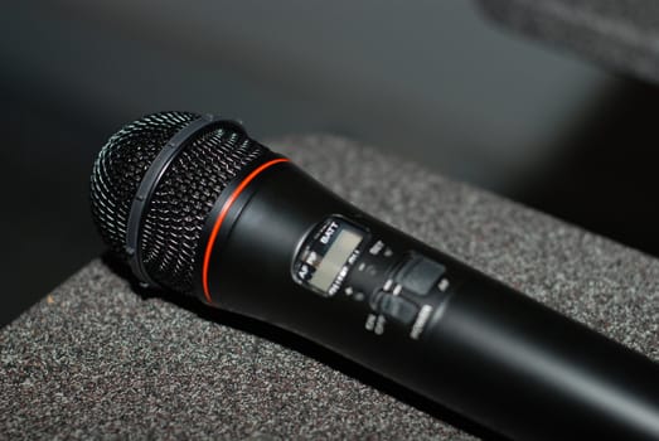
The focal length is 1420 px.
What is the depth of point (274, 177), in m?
0.441
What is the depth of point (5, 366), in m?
0.466
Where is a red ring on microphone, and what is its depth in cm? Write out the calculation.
Location: (224, 214)
Edges: (204, 295), (277, 158)
Size in the image = sqrt((277 - 204)**2 + (295 - 158)**2) = 155 px
True size ~ 4.7 cm
Distance from the camera = focal length * true size / size in the image = 1420 * 4.7 / 155 = 43.1 cm
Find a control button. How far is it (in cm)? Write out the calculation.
Location: (420, 275)
Edges: (396, 280), (445, 267)
Size in the image = sqrt((445 - 396)**2 + (280 - 267)**2) = 51 px
True size ~ 1.5 cm
Distance from the camera = focal length * true size / size in the image = 1420 * 1.5 / 51 = 41.8 cm
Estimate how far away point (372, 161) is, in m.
0.563
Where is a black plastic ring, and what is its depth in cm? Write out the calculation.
Location: (153, 185)
Edges: (129, 263), (204, 115)
Size in the image = sqrt((204 - 129)**2 + (263 - 115)**2) = 166 px
True size ~ 5.0 cm
Distance from the camera = focal length * true size / size in the image = 1420 * 5.0 / 166 = 42.8 cm
